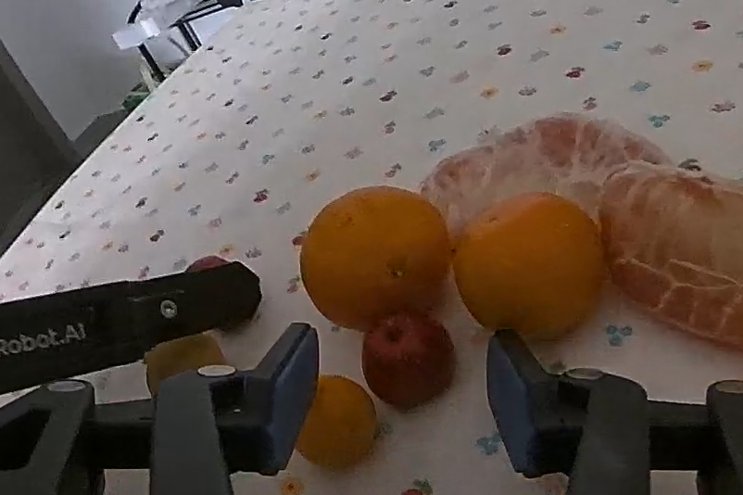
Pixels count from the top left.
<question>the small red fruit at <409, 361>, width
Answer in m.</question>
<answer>About 0.024m, judging by the image.</answer>
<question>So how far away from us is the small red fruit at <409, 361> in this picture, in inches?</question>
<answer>The camera is 6.6in from the small red fruit at <409, 361>.</answer>
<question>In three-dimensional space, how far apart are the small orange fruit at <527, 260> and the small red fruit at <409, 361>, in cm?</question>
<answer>Straight line: 3.8cm.</answer>
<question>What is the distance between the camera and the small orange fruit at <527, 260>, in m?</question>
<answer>Depth: 0.162m.</answer>
